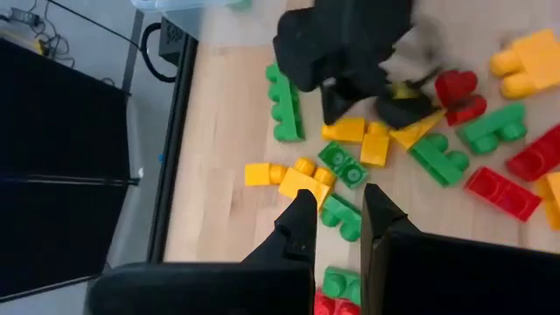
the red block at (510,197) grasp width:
3cm.
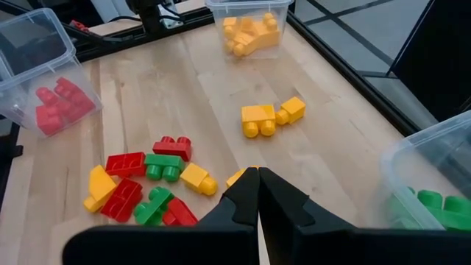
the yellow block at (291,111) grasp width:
4cm.
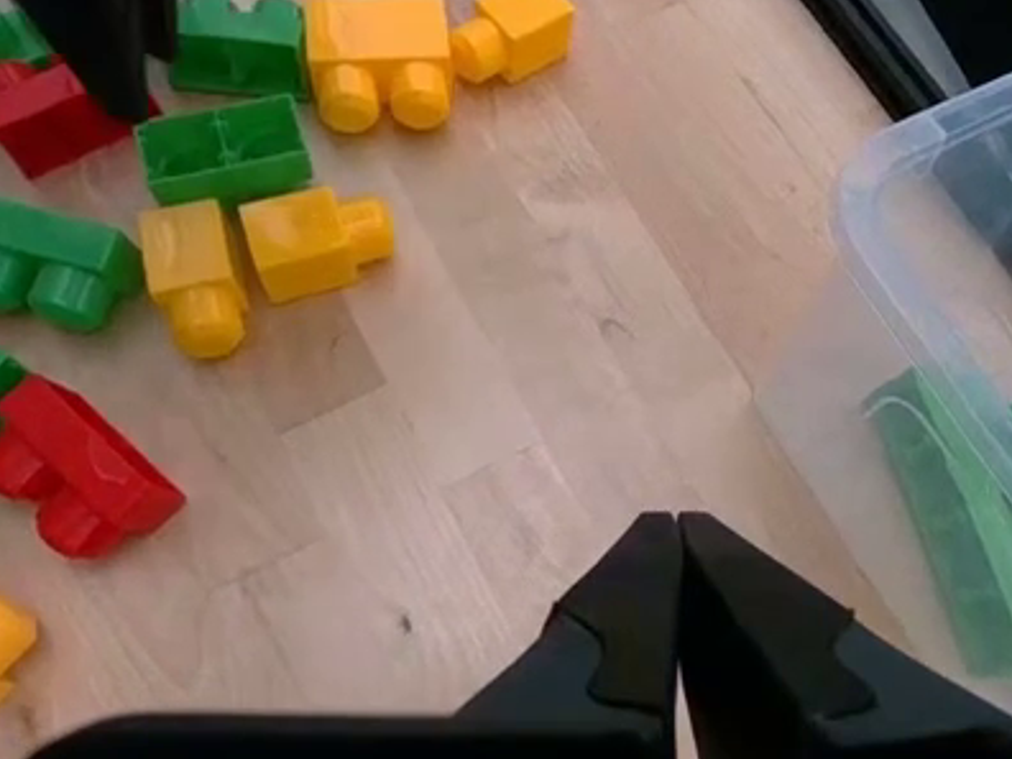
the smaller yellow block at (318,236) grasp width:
6cm.
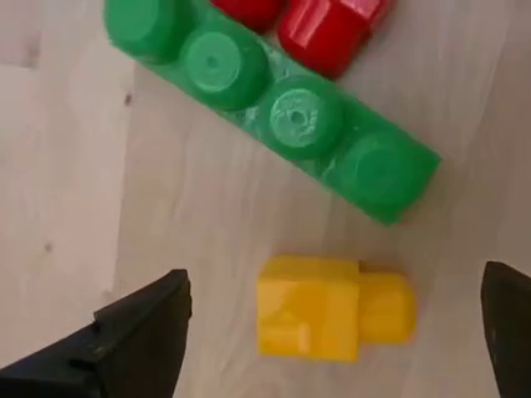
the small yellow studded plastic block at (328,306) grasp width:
4cm.
